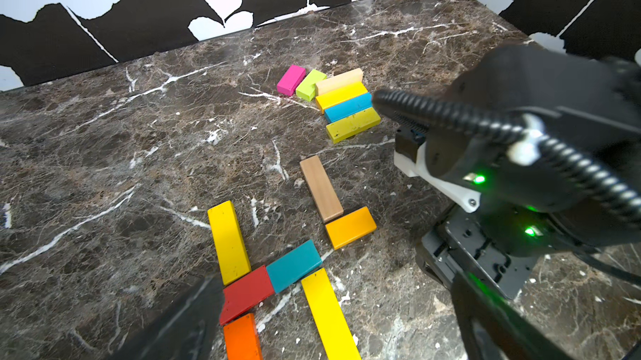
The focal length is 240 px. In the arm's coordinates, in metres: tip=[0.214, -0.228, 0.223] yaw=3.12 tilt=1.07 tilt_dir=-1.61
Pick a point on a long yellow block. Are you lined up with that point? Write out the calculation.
Long yellow block: at (326, 310)
Where the gripper would land if lowered vertically: (325, 308)
Error right in the image ≈ 0.001 m
Error up in the image ≈ -0.002 m
Image right, in the arm's axes = (cos(yaw), sin(yaw)) = (cos(3.12), sin(3.12)) = (-1.000, 0.022)
Image up, in the arm's axes = (-sin(yaw), cos(yaw)) = (-0.022, -1.000)
Move = error right × image right + error up × image up = 0.001 × (-1.000, 0.022) + (-0.002) × (-0.022, -1.000) = (-0.001, 0.002) m
Goal = tip + move = (0.214, -0.228) + (-0.001, 0.002) = (0.213, -0.226) m
Distance to move = √((-0.001)² + 0.002²) = 0.002 m
Lined up (within 0.02 m)? 0.002 < 0.02, so yes
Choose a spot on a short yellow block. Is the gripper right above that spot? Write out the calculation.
Short yellow block: at (352, 226)
Where the gripper would land if lowered vertically: (325, 308)
Error right in the image ≈ 0.031 m
Error up in the image ≈ 0.082 m
Image right, in the arm's axes = (cos(yaw), sin(yaw)) = (cos(3.12), sin(3.12)) = (-1.000, 0.022)
Image up, in the arm's axes = (-sin(yaw), cos(yaw)) = (-0.022, -1.000)
Move = error right × image right + error up × image up = 0.031 × (-1.000, 0.022) + 0.082 × (-0.022, -1.000) = (-0.033, -0.081) m
Goal = tip + move = (0.214, -0.228) + (-0.033, -0.081) = (0.181, -0.309) m
Distance to move = √((-0.033)² + (-0.081)²) = 0.087 m
Lined up (within 0.02 m)? 0.087 ≥ 0.02, so no
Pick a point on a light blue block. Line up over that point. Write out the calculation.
Light blue block: at (300, 262)
Where the gripper would land if lowered vertically: (325, 308)
Error right in the image ≈ -0.030 m
Error up in the image ≈ 0.042 m
Image right, in the arm's axes = (cos(yaw), sin(yaw)) = (cos(3.12), sin(3.12)) = (-1.000, 0.022)
Image up, in the arm's axes = (-sin(yaw), cos(yaw)) = (-0.022, -1.000)
Move = error right × image right + error up × image up = -0.030 × (-1.000, 0.022) + 0.042 × (-0.022, -1.000) = (0.029, -0.043) m
Goal = tip + move = (0.214, -0.228) + (0.029, -0.043) = (0.243, -0.271) m
Distance to move = √(0.029² + (-0.043)²) = 0.052 m
Lined up already (within 0.02 m)? 0.052 ≥ 0.02, so no
